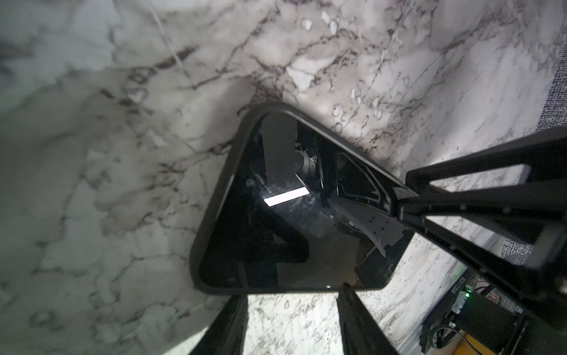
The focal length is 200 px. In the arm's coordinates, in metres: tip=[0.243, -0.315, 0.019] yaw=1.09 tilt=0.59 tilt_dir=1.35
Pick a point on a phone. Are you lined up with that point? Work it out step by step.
Phone: pixel (300, 228)
Spot straight below the gripper: (284, 290)
Offset right in the picture ~ 0.010 m
Offset up in the picture ~ 0.029 m
Picture right, in the arm's axes = (cos(yaw), sin(yaw)) = (cos(1.09), sin(1.09)) = (0.462, 0.887)
Picture up, in the arm's axes = (-sin(yaw), cos(yaw)) = (-0.887, 0.462)
Move = offset right * picture right + offset up * picture up = 0.010 * (0.462, 0.887) + 0.029 * (-0.887, 0.462) = (-0.021, 0.022) m
Goal = tip + move = (0.243, -0.315) + (-0.021, 0.022) = (0.222, -0.293) m
Distance to move = sqrt((-0.021)**2 + 0.022**2) = 0.030 m
Lined up (within 0.02 m)? 0.030 >= 0.02, so no
